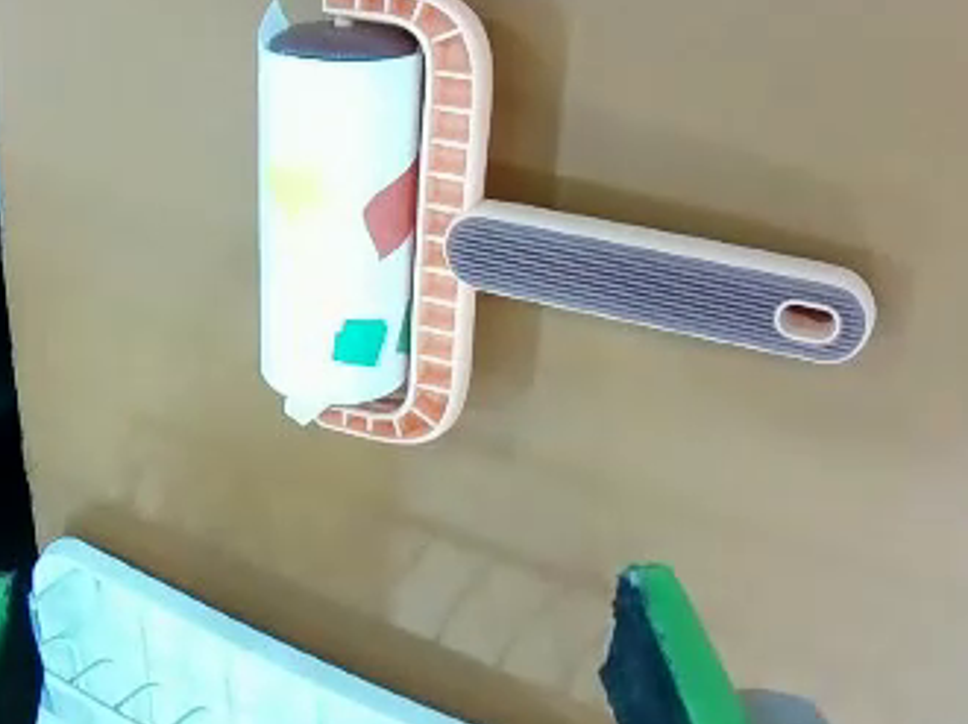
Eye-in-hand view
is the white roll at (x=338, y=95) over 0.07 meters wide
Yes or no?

no

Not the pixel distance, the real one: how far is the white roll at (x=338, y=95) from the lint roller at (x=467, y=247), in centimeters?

about 5.4 centimeters

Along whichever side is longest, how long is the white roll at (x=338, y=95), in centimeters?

about 10.5 centimeters

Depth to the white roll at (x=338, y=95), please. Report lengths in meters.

about 0.262 meters

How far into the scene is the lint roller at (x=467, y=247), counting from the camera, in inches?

about 11.1 inches

